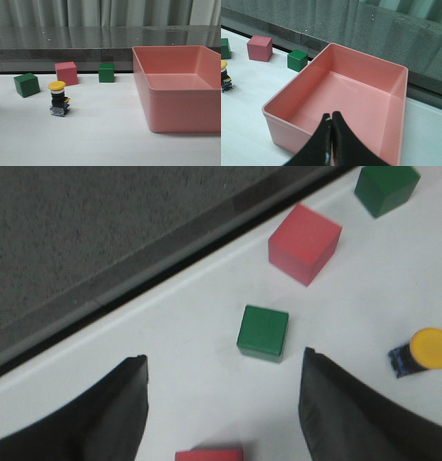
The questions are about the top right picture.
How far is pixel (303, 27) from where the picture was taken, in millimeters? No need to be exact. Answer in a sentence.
Pixel (303, 27) is at a depth of 600 mm.
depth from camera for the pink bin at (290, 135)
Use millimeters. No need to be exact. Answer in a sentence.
The estimated depth of the pink bin at (290, 135) from the camera is 299 mm.
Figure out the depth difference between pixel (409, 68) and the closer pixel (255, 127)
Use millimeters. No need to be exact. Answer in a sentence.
The depth of pixel (409, 68) minus the depth of pixel (255, 127) comes out to 126 mm.
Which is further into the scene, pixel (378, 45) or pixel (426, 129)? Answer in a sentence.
For pixel (378, 45) versus pixel (426, 129), the deeper object is pixel (378, 45).
